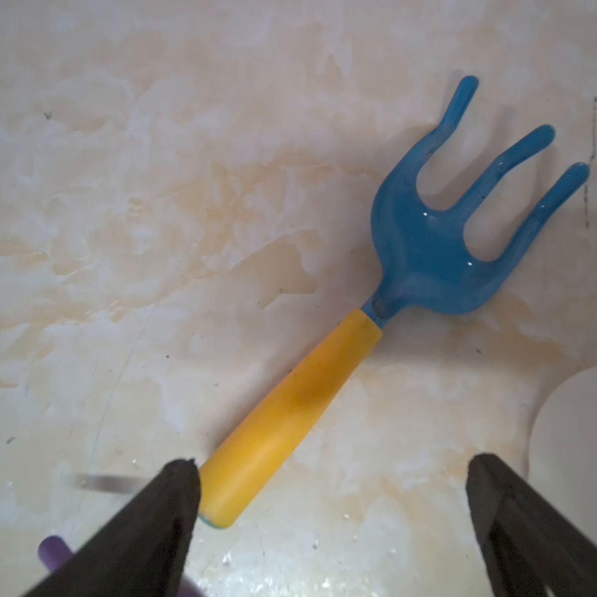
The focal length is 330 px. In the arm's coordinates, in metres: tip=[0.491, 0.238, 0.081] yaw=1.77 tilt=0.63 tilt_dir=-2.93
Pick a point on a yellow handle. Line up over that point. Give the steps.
Yellow handle: pixel (239, 469)
Spot straight below the gripper: (331, 431)
Offset right in the image ≈ -0.039 m
Offset up in the image ≈ -0.010 m
Image right, in the arm's axes = (cos(yaw), sin(yaw)) = (cos(1.77), sin(1.77)) = (-0.198, 0.980)
Image up, in the arm's axes = (-sin(yaw), cos(yaw)) = (-0.980, -0.198)
Move = offset right * image right + offset up * image up = -0.039 * (-0.198, 0.980) + (-0.010) * (-0.980, -0.198) = (0.018, -0.036) m
Target = tip + move = (0.491, 0.238) + (0.018, -0.036) = (0.509, 0.202) m
Length of the move = sqrt(0.018^2 + (-0.036)^2) = 0.040 m
Lined up before moving (within 0.02 m)? 0.040 >= 0.02, so no
